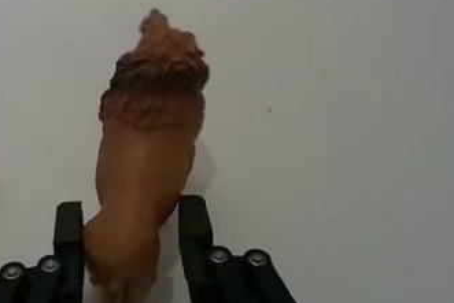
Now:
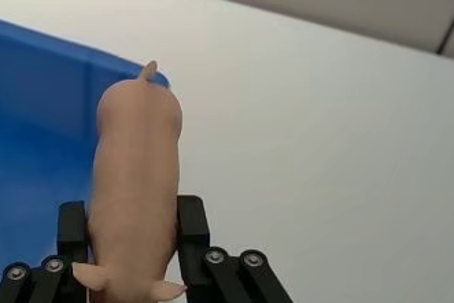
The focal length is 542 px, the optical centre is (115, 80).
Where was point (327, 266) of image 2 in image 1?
[126, 41]
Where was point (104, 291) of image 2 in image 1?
moved
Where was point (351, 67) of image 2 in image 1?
out of view
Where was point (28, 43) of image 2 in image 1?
out of view
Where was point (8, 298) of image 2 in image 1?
on the gripper
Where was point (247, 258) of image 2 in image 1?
on the gripper
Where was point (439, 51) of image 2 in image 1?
out of view
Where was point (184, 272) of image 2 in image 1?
on the gripper
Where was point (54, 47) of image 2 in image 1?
out of view
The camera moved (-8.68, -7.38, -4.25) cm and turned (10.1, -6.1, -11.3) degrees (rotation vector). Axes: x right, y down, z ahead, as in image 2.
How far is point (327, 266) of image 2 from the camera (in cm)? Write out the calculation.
Match in image 1: (126, 41)
Lens distortion: small
Corrected for the turn = (126, 41) rotated by (-10.1, 6.1, 11.3) degrees = (182, 145)
Disparity in x = 182 - 327 = -145 px
Pixels from centre = 182 - 115 = 67 px
Depth = (focal length * move right - pixels from centre * move ahead) / disparity = (542 * (-8.68) - 67 * (-4.25)) / (-145) = (-4704.56 - (-284.75)) / (-145) = -4419.81 / (-145) = 30.5 cm
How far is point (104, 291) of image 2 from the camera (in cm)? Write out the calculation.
Match in image 1: it moved, so can't triangulate
Depth ≈ 15.4 cm
